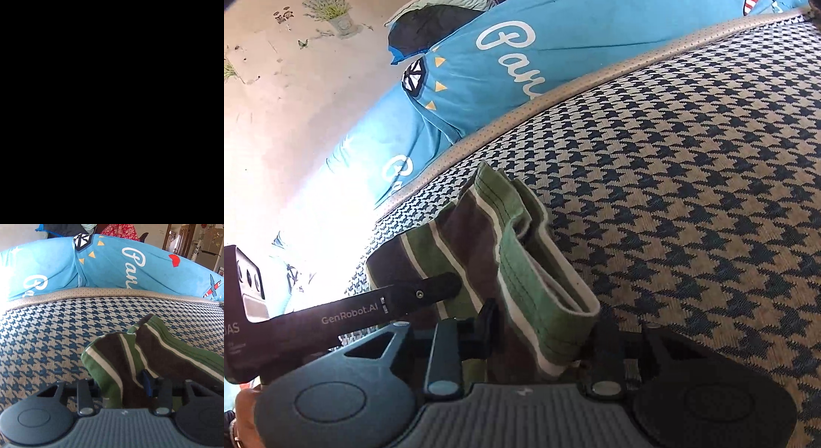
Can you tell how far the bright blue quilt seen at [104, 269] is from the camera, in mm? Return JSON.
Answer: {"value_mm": 334}
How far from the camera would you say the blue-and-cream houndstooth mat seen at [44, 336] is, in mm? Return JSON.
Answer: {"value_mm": 215}
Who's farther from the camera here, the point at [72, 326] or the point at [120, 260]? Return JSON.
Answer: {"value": "point at [120, 260]"}
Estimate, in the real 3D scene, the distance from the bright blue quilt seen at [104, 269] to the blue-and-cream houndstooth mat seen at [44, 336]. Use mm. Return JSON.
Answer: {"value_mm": 247}
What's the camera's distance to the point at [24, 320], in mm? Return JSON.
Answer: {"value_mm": 239}
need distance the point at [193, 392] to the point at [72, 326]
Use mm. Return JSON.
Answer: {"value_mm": 226}
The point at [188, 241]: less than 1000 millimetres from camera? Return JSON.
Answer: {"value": false}
